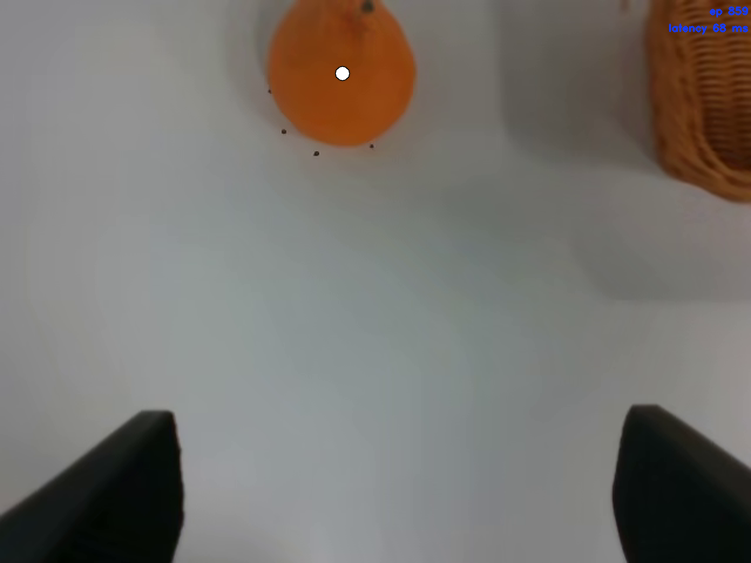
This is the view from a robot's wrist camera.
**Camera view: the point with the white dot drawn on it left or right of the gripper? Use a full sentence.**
From the hand's current position, the point with the white dot drawn on it is to the left.

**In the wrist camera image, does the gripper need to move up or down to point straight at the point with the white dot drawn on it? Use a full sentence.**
To point straight at the point with the white dot drawn on it, the robot's hand shifts in its camera picture up.

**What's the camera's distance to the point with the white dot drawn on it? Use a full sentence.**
From where the picture was taken, the point with the white dot drawn on it is about 40.2 centimetres away.

